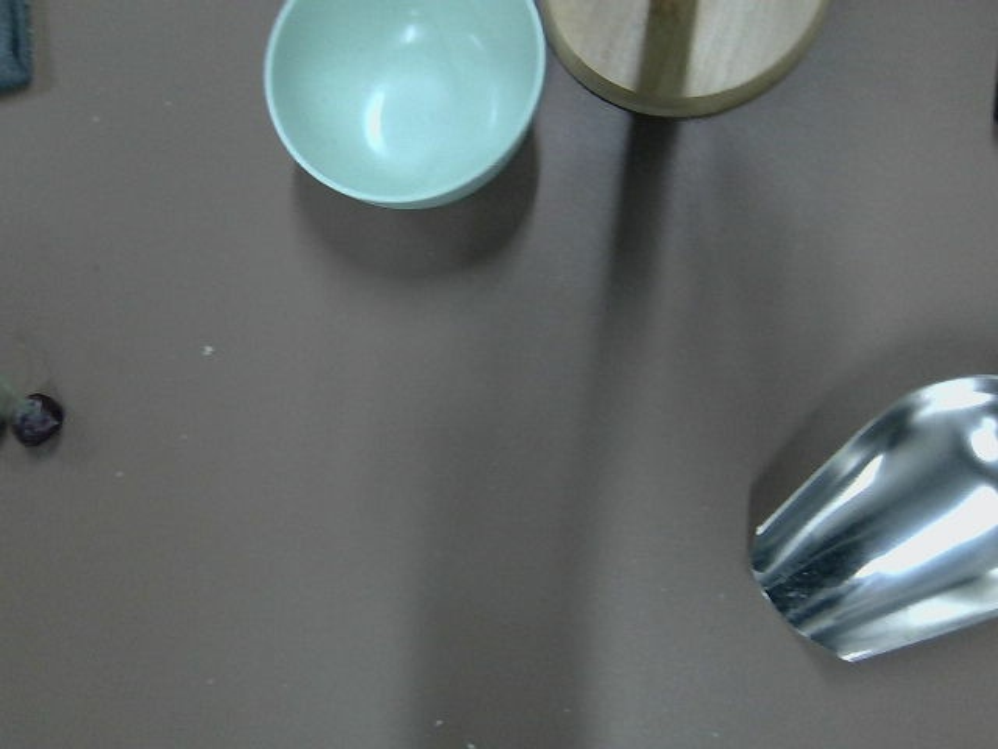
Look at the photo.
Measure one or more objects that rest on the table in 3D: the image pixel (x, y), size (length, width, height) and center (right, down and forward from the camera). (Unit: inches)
- dark purple ball: [38, 417], [1.0, 0.9, 0.6], [-9.9, 1.0, 15.6] in

